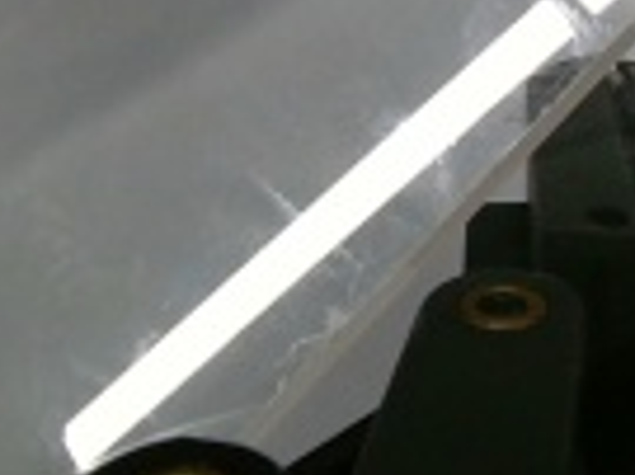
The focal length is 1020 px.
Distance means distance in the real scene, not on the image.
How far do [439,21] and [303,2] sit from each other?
1.8cm

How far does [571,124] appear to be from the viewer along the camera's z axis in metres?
0.098

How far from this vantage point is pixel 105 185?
13.3 cm

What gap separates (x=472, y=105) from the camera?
12.8 centimetres

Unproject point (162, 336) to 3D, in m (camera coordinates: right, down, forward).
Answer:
(-0.017, 0.011, 0.126)

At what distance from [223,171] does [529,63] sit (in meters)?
0.041

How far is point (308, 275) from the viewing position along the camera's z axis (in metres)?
0.126

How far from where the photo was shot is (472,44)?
13.4 centimetres

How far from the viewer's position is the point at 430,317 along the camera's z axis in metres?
0.073

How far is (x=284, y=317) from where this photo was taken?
4.92 inches

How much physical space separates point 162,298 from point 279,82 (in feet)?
0.102

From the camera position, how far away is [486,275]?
77mm

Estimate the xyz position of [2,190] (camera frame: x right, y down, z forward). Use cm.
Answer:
(-3.7, -0.6, 13.4)

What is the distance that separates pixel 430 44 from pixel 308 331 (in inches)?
1.66

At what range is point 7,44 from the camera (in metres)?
0.140

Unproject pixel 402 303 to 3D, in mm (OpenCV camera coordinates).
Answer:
(10, 7, 114)
